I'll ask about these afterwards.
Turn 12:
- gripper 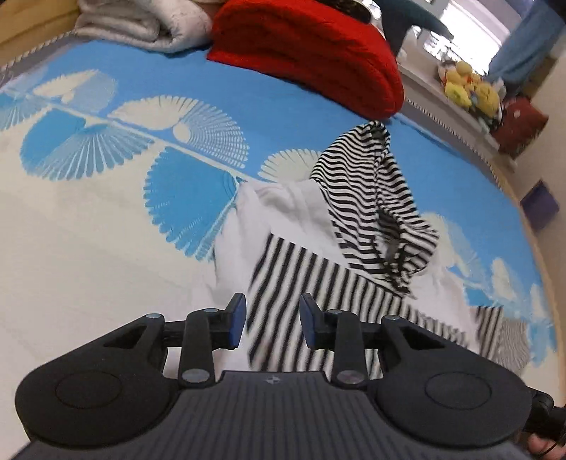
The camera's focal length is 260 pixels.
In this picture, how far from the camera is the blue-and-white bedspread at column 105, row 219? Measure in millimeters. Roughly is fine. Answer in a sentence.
Its depth is about 283 mm.
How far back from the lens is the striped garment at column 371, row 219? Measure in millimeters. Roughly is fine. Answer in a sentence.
That's 423 mm.
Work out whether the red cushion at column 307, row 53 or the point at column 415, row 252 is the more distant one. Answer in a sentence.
The red cushion at column 307, row 53, it's more distant.
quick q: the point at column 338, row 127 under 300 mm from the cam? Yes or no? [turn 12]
no
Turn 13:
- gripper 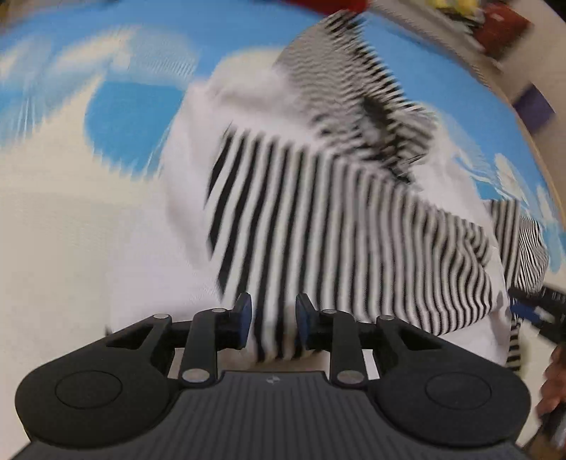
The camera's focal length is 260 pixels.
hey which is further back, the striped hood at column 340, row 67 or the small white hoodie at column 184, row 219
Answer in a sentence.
The striped hood lies farther out.
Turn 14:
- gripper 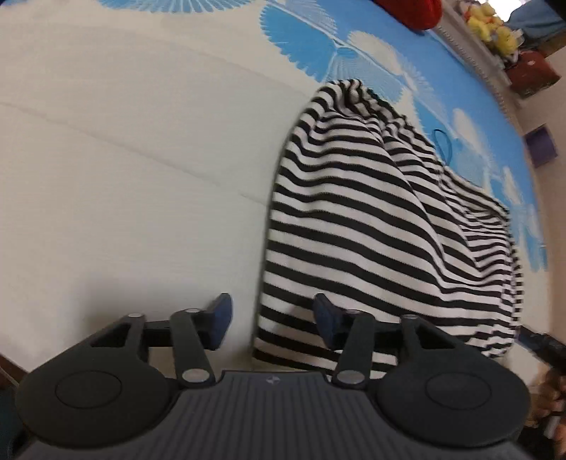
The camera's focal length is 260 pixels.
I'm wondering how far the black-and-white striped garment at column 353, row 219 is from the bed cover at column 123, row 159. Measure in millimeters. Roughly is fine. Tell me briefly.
Estimated: 190 mm.
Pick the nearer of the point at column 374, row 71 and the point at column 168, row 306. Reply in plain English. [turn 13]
The point at column 168, row 306, by the look of it.
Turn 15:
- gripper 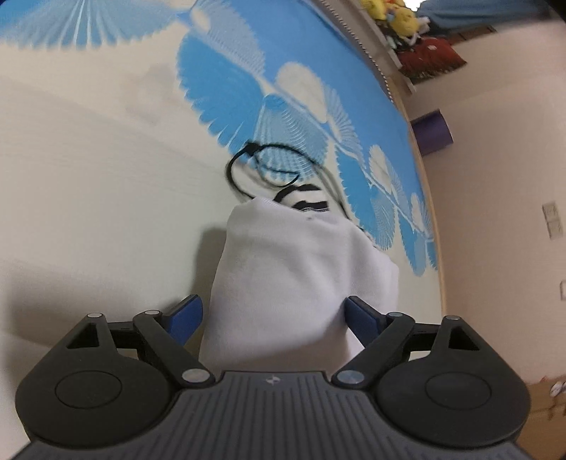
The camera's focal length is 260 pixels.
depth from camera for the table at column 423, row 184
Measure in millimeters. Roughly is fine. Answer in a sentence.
I'd estimate 933 mm.
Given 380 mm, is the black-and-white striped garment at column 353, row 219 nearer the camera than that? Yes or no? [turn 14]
yes
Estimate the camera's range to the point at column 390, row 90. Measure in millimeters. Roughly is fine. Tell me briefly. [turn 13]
369 mm from the camera.
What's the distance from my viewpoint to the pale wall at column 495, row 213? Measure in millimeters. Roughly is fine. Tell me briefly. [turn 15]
1004 mm, roughly.
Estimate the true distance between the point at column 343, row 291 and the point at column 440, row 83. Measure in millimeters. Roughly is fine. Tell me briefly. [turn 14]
~663 mm
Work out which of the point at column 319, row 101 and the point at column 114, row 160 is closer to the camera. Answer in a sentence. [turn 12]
I'd say the point at column 114, row 160.
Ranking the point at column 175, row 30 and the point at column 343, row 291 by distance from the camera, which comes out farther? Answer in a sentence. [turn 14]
The point at column 175, row 30 is further away.
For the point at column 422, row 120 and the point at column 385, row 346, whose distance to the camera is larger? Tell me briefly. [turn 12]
The point at column 422, row 120, I'd say.
